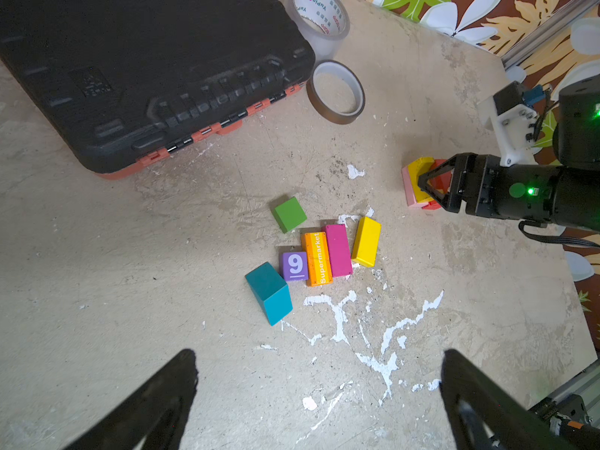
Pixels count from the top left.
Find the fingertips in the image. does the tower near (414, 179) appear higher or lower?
In the image, the tower near (414, 179) appears higher than the fingertips.
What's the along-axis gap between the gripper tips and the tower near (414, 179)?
It's 0.309 m.
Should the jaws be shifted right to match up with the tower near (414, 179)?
yes
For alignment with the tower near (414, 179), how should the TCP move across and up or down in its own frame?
It's 0.149 m right and 0.032 m down in the gripper's frame.
